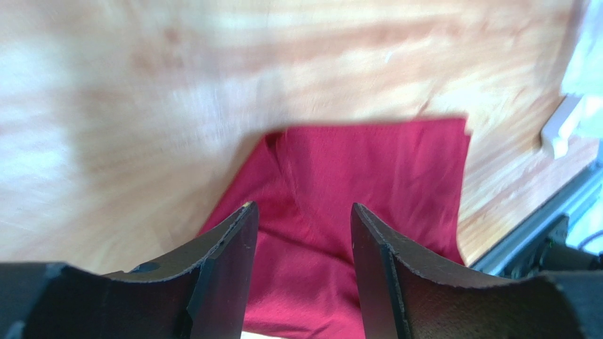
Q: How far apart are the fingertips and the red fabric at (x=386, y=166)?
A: 11.5 centimeters
